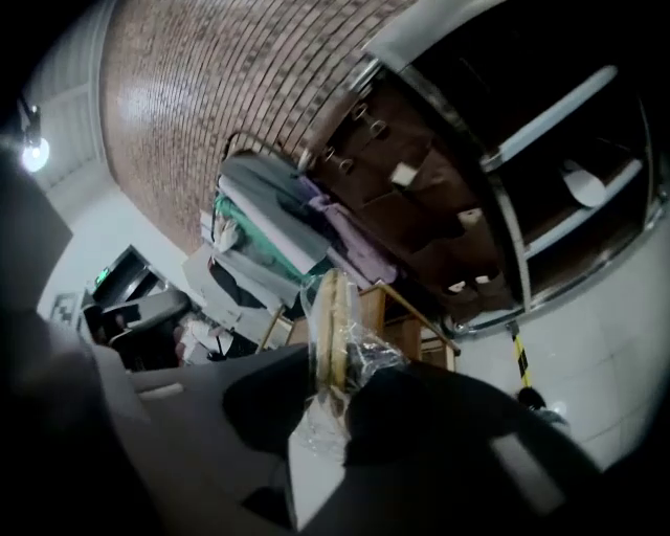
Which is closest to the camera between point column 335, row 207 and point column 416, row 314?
point column 416, row 314

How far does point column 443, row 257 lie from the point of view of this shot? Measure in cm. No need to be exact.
37

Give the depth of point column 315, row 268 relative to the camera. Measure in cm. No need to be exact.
69

